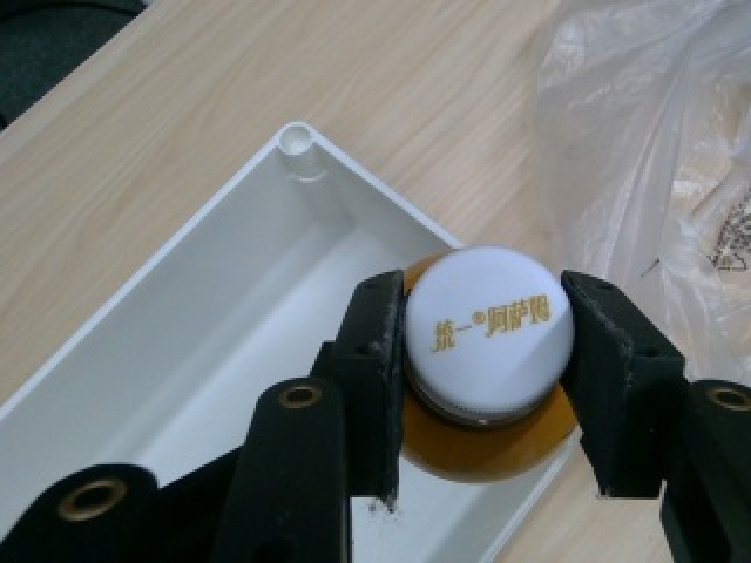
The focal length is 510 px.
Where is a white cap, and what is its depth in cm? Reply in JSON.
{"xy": [489, 322], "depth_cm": 9.2}
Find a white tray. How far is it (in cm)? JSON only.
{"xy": [217, 322], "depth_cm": 30.3}
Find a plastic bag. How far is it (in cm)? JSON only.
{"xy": [738, 113], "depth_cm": 32.1}
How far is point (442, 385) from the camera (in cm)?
8.9
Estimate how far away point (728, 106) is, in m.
0.323
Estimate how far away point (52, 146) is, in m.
0.355
